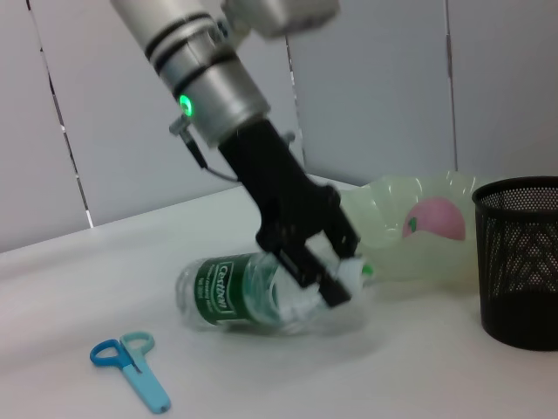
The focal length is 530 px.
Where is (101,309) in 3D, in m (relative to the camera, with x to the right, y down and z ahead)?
(-0.189, 0.102, 0.550)

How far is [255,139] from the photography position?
365 mm

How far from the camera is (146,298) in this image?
1.838 feet

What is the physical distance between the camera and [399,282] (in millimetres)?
505

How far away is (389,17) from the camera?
0.691 m

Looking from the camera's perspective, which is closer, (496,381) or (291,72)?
(496,381)

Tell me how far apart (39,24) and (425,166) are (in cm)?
59.3

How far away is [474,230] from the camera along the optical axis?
22.54 inches

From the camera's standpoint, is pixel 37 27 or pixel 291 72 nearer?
pixel 37 27

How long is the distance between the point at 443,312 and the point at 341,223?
0.129 m

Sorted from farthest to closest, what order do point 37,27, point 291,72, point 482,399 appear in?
point 291,72, point 37,27, point 482,399

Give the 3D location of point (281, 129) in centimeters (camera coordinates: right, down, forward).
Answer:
(-0.7, -15.3, 99.3)

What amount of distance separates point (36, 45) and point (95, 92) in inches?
4.03

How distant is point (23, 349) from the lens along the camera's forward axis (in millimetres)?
493

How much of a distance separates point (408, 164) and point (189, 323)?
0.399 metres

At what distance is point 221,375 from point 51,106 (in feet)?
1.925

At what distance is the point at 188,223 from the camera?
0.792m

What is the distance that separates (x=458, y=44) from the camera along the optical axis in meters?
0.600

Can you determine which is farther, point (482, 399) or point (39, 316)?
point (39, 316)

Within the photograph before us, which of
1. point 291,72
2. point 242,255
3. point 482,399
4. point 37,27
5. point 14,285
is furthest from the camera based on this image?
point 291,72

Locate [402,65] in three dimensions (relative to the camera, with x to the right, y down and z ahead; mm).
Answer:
(153, -190, 693)

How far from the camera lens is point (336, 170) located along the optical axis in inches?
36.58

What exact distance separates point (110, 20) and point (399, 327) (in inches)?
25.96
